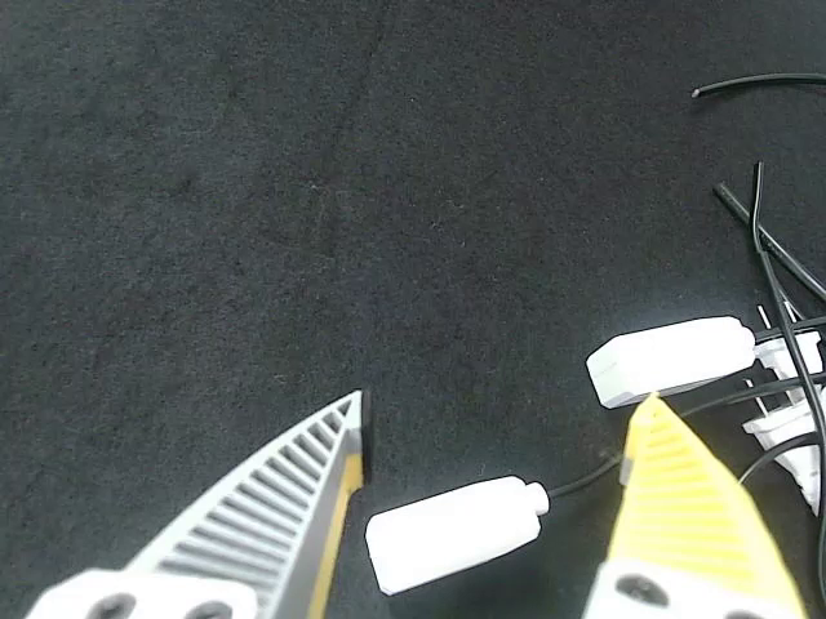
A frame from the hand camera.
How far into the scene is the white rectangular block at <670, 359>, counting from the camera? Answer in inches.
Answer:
7.5 in
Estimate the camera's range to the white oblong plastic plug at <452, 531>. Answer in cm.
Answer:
16.3 cm
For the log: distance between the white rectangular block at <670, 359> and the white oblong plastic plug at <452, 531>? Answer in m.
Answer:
0.091 m
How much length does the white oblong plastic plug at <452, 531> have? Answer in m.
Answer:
0.057 m
